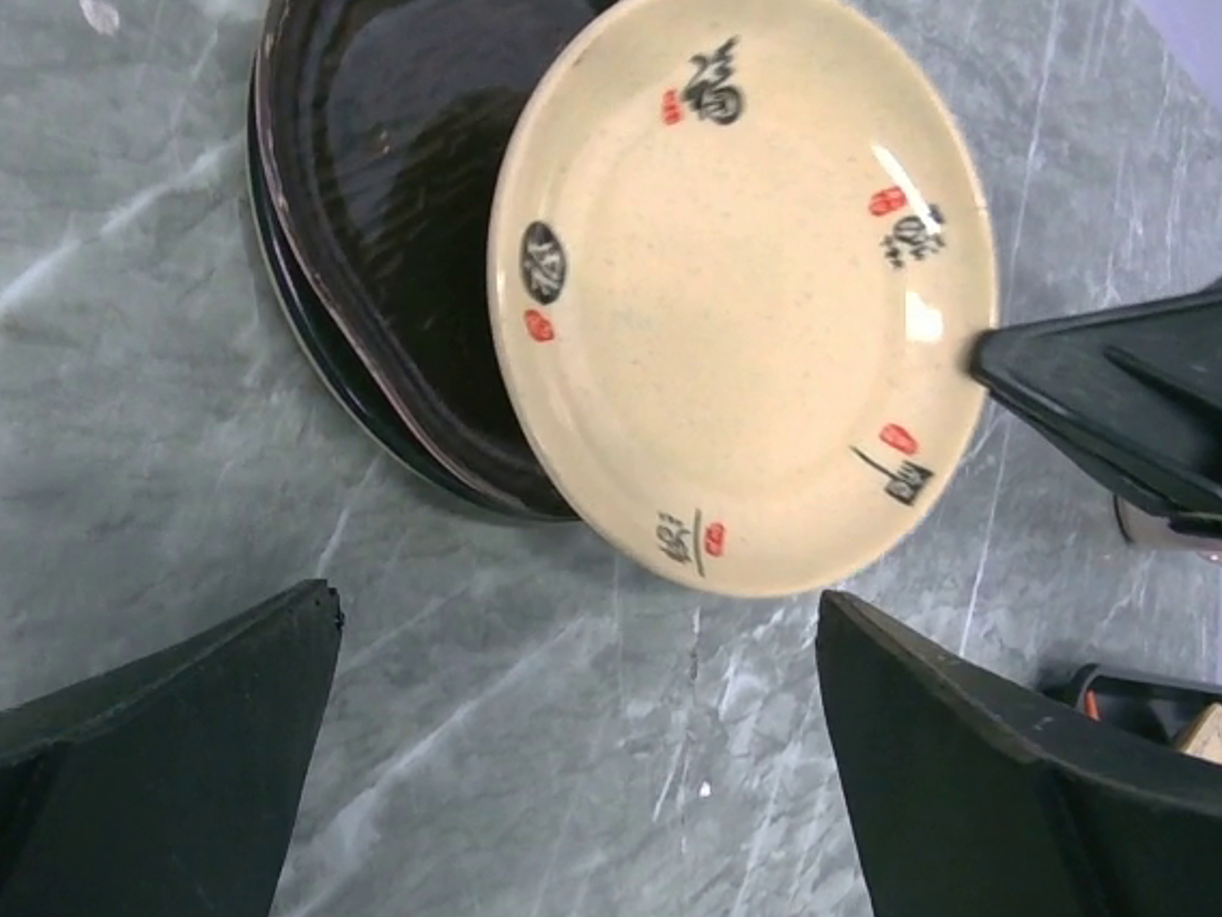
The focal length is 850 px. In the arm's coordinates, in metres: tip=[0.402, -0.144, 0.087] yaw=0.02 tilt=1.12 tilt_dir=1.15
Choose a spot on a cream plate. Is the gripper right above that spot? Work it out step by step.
Cream plate: pixel (745, 252)
Where the gripper would land: (389, 592)
Offset right in the image ≈ 0.078 m
Offset up in the image ≈ 0.091 m
Image right, in the arm's axes = (cos(yaw), sin(yaw)) = (cos(0.02), sin(0.02)) = (1.000, 0.020)
Image up, in the arm's axes = (-sin(yaw), cos(yaw)) = (-0.020, 1.000)
Move = offset right × image right + offset up × image up = 0.078 × (1.000, 0.020) + 0.091 × (-0.020, 1.000) = (0.076, 0.093) m
Target = tip + move = (0.402, -0.144) + (0.076, 0.093) = (0.478, -0.051) m
Length of the move = √(0.076² + 0.093²) = 0.120 m
Lined up (within 0.02 m)? 0.120 ≥ 0.02, so no
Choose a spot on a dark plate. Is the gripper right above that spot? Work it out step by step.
Dark plate: pixel (394, 85)
Where the gripper would land: (389, 592)
Offset right in the image ≈ -0.017 m
Offset up in the image ≈ 0.110 m
Image right, in the arm's axes = (cos(yaw), sin(yaw)) = (cos(0.02), sin(0.02)) = (1.000, 0.020)
Image up, in the arm's axes = (-sin(yaw), cos(yaw)) = (-0.020, 1.000)
Move = offset right × image right + offset up × image up = -0.017 × (1.000, 0.020) + 0.110 × (-0.020, 1.000) = (-0.019, 0.110) m
Target = tip + move = (0.402, -0.144) + (-0.019, 0.110) = (0.383, -0.034) m
Length of the move = √((-0.019)² + 0.110²) = 0.112 m
Lined up (within 0.02 m)? 0.112 ≥ 0.02, so no
